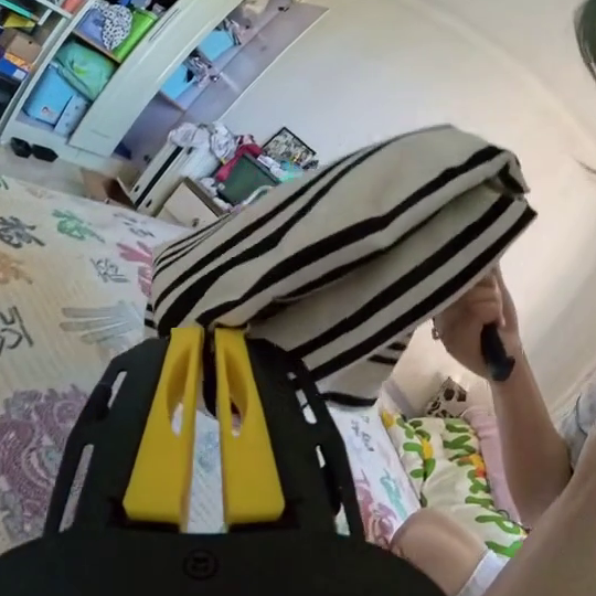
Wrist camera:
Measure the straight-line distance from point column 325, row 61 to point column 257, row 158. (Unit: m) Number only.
1.01
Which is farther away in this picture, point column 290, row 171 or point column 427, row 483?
point column 290, row 171
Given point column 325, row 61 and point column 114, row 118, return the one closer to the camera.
point column 114, row 118
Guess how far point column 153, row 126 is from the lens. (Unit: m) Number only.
2.08
